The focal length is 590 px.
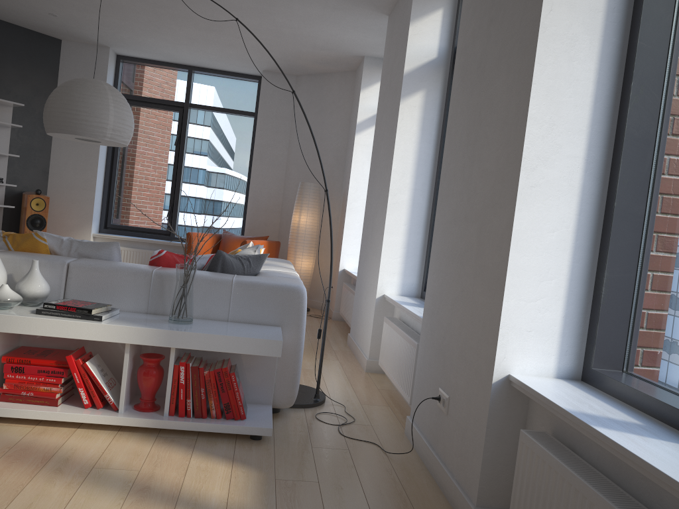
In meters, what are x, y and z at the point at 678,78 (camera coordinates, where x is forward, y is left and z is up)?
(2.02, -1.16, 0.61)

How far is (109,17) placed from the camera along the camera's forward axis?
6.31 meters

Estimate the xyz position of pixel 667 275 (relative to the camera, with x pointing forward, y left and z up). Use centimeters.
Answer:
(196, -110, -7)

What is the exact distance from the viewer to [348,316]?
19.4ft

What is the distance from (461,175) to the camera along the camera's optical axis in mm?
2745

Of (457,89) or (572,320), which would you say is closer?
(572,320)

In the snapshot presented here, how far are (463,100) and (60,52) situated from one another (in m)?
6.46

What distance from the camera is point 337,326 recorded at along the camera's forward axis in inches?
249

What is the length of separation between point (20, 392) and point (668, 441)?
8.55ft

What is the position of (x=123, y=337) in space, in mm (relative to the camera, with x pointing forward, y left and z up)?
(2666, 979, -374)

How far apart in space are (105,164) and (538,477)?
743 cm

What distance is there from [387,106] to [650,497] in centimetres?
385

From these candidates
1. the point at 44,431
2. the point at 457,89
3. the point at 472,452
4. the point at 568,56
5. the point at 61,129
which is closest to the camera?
the point at 568,56

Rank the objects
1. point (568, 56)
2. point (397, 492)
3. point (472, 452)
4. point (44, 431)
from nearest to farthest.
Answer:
point (568, 56)
point (472, 452)
point (397, 492)
point (44, 431)

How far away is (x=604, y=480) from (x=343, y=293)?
4.90 metres

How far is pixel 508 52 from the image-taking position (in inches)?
92.3

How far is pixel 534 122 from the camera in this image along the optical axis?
210 cm

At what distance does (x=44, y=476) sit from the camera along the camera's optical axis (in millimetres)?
2206

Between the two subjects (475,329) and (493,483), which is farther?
(475,329)

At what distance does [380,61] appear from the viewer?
6.61 meters

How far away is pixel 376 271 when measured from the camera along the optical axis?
178 inches

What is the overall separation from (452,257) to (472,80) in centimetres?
83

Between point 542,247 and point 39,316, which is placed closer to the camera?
point 542,247
